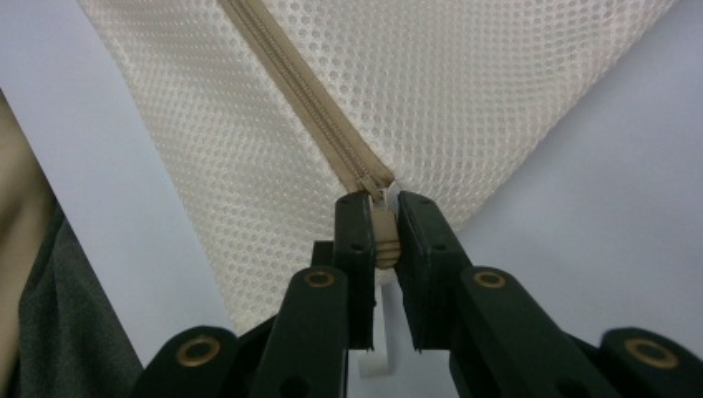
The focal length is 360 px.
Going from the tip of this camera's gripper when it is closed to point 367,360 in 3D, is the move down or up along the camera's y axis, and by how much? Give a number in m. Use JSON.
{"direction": "down", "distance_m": 0.052}

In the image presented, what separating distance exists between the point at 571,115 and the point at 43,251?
0.972 ft

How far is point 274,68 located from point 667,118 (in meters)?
0.15

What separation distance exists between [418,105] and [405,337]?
3.19 inches

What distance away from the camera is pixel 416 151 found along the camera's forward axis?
0.367 feet

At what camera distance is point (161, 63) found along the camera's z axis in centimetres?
14.3

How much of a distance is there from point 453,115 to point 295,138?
53mm

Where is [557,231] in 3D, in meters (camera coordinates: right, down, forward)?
(0.077, 0.012, 0.134)

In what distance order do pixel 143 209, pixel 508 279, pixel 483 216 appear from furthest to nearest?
pixel 143 209 → pixel 483 216 → pixel 508 279

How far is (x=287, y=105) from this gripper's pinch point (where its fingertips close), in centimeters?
4.6

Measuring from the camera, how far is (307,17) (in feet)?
0.39

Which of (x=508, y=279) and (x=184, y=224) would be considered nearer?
(x=508, y=279)

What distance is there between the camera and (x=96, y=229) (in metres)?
0.16

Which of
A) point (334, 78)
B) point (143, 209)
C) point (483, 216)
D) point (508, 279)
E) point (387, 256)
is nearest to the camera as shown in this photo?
point (508, 279)

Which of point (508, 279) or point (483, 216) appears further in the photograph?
point (483, 216)

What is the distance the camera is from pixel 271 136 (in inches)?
4.65

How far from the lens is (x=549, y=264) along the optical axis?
0.13 meters

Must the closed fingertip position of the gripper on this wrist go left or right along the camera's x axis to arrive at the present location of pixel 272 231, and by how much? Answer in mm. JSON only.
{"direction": "left", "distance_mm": 35}

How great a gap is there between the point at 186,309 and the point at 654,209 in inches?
7.19

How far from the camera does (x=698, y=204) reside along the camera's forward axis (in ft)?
0.43

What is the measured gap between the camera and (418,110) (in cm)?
11.8

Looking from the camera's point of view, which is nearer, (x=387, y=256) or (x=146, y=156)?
(x=387, y=256)

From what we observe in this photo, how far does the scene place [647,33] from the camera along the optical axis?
15.2 centimetres

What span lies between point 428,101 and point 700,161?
4.28 inches

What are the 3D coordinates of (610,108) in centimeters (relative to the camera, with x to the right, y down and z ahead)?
(10.6, -3.7, 14.5)

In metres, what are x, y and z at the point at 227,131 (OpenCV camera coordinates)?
(-0.044, -0.024, 0.129)

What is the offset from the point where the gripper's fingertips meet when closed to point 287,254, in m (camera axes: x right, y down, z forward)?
(-0.030, 0.012, 0.006)
